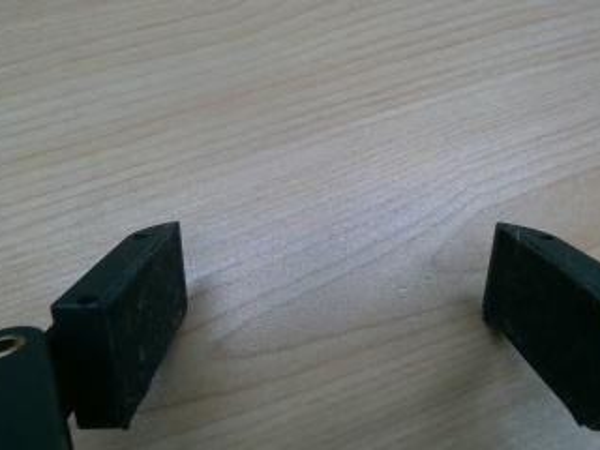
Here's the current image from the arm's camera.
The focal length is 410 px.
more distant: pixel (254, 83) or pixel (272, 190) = pixel (254, 83)
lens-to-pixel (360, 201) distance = 12.1 centimeters
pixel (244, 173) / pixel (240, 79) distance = 4.1 centimeters
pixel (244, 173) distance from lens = 12.5 centimeters
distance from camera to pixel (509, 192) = 12.3 centimeters
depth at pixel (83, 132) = 13.2 centimeters
